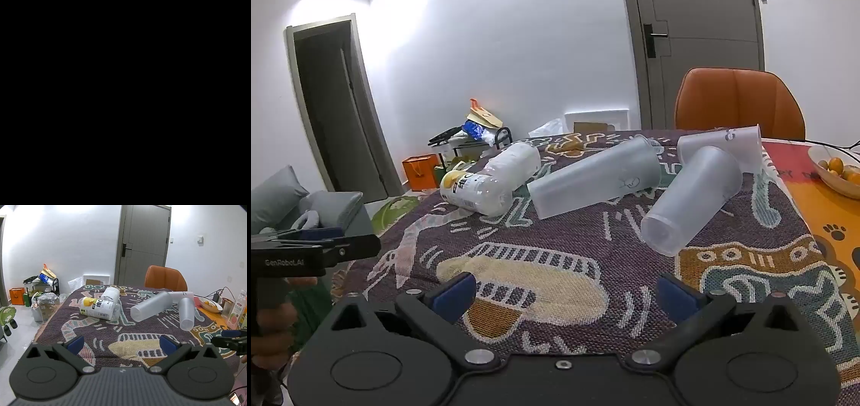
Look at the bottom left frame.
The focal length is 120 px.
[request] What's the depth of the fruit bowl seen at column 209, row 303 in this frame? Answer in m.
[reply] About 0.616 m.
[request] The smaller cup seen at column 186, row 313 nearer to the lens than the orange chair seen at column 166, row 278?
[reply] yes
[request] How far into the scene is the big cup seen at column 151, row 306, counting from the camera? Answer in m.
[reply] Roughly 0.404 m from the viewpoint.
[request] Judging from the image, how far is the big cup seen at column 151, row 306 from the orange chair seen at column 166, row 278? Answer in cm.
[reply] They're about 76.6 cm apart.
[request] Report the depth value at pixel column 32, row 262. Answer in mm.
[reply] Pixel column 32, row 262 sits about 1510 mm away.
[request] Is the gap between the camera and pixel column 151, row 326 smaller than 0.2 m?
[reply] no
